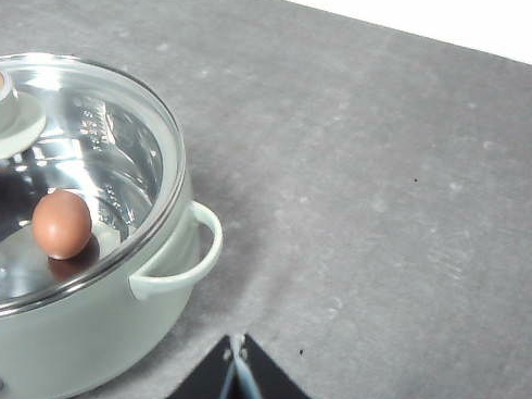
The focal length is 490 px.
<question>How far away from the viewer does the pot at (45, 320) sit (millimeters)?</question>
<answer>Roughly 267 millimeters.</answer>
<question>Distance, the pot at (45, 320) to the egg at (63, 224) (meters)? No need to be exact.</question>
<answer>Roughly 0.11 meters.</answer>
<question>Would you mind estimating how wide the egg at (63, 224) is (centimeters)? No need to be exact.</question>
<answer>Roughly 4 centimeters.</answer>
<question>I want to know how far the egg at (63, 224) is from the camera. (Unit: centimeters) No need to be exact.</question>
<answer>Roughly 36 centimeters.</answer>
